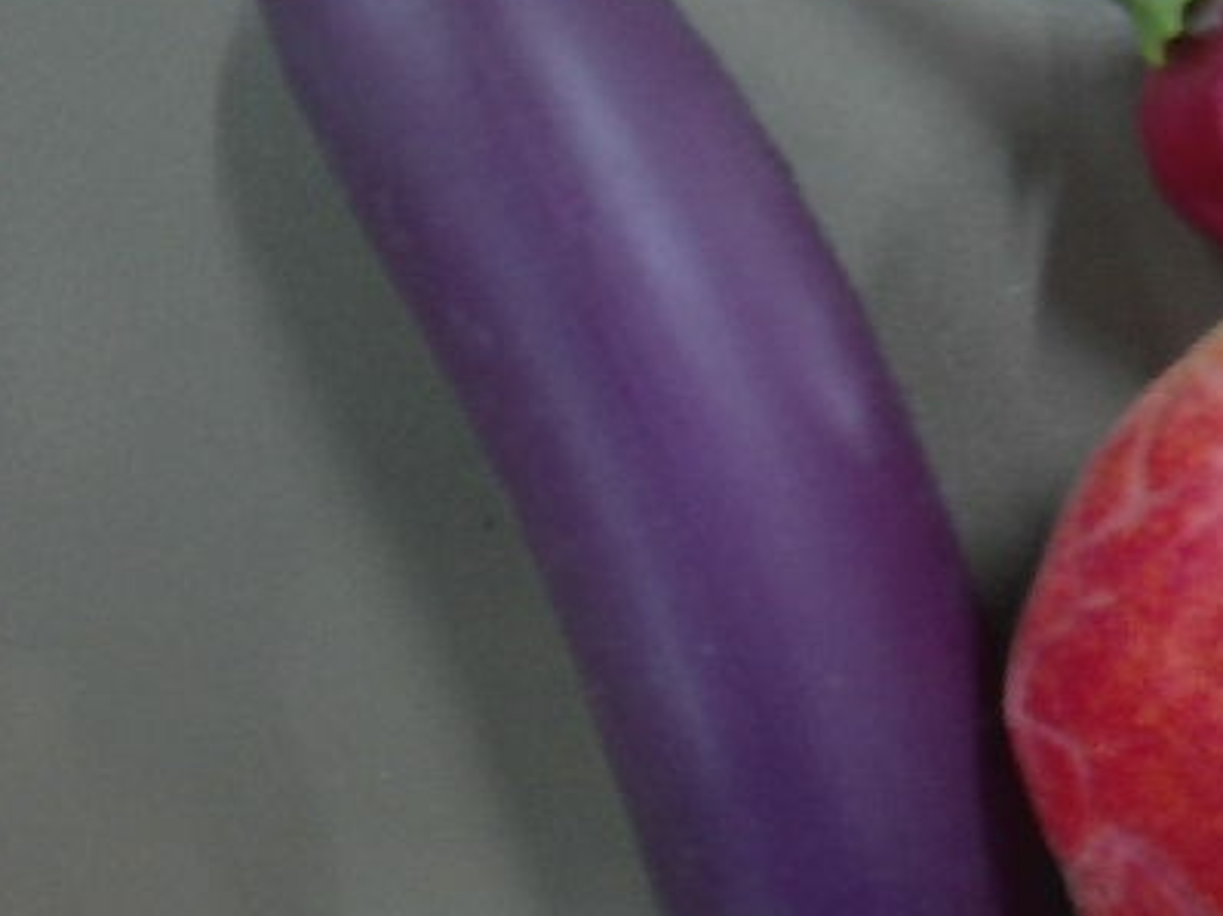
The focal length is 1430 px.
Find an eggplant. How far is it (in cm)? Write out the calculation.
Position in the image: (600, 247)
Endpoints: (538, 562), (903, 409)
Size in pixels = sqrt((903 - 538)**2 + (562 - 409)**2) = 396 px
True size ~ 3.9 cm
Distance from the camera = focal length * true size / size in pixels = 1430 * 3.9 / 396 = 14.1 cm
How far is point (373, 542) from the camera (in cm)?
16.8
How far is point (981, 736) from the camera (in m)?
0.133
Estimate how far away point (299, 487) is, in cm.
16.9
